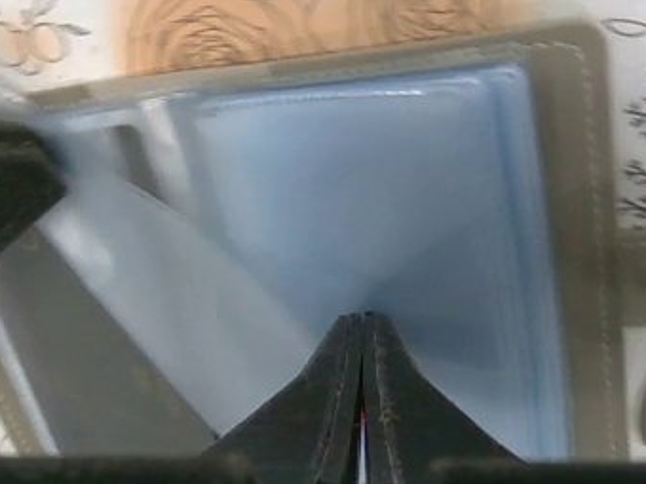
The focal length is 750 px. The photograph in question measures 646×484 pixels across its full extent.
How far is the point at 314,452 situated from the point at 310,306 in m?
0.077

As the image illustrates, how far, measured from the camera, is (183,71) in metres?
0.148

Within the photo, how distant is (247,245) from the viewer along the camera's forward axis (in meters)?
0.157

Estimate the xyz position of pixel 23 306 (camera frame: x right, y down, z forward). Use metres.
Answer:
(-0.075, 0.016, 0.191)

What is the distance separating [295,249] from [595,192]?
60mm

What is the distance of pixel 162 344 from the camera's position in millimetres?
181

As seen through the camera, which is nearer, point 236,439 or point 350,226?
point 236,439

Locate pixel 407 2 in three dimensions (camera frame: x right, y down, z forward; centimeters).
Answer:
(1.5, -4.2, 12.9)

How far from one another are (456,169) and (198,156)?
0.053 m

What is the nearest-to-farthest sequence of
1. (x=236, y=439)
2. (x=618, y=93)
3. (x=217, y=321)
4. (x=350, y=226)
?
(x=236, y=439) → (x=618, y=93) → (x=350, y=226) → (x=217, y=321)

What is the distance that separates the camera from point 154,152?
15.7 cm

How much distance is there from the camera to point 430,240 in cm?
14.3

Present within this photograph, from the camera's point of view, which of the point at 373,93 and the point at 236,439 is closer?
the point at 236,439

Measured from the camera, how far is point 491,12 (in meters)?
0.126

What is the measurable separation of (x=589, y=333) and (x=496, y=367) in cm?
2.0

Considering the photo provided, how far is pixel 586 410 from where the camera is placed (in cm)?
15.7

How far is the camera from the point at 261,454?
81 millimetres

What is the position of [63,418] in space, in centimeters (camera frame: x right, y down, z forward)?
(-7.0, 4.8, 20.7)

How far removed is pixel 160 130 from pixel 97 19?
2.4 cm

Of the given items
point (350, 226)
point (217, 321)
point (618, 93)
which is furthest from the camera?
point (217, 321)

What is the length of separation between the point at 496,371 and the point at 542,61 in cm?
6.4

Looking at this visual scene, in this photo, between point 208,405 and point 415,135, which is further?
point 208,405

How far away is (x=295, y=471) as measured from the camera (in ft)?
0.248
